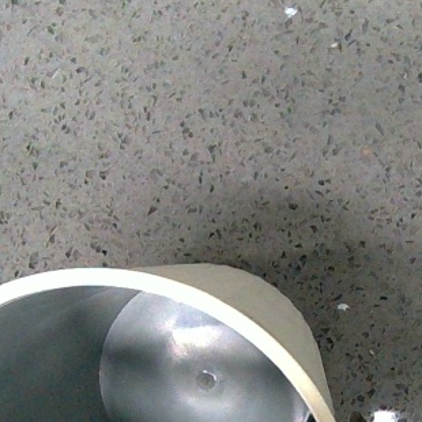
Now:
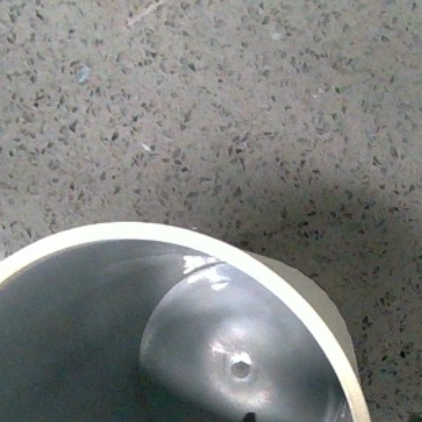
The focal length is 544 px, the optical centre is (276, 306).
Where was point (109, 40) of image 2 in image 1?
out of view
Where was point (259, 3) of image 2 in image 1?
out of view
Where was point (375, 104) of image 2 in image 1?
out of view
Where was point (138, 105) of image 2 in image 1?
out of view
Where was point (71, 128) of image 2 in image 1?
out of view
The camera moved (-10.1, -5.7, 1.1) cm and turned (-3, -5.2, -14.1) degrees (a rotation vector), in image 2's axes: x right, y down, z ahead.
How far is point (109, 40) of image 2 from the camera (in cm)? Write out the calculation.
Same point in image 1: out of view, so can't triangulate
Estimated depth ~ 18.3 cm
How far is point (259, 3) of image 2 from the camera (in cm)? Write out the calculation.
Same point in image 1: out of view, so can't triangulate
Estimated depth ~ 17.5 cm
